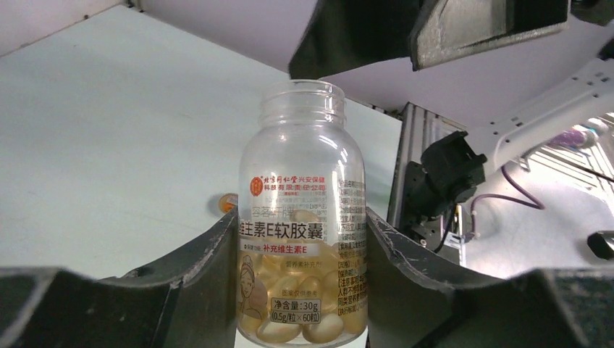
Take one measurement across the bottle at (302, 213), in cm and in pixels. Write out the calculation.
Actual span ≈ 4.7 cm
Opposite edges: (239, 213), (365, 213)
Apparent span = 365 - 239 = 126 px
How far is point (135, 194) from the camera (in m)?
0.43
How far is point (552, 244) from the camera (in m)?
0.59
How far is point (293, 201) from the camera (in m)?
0.10
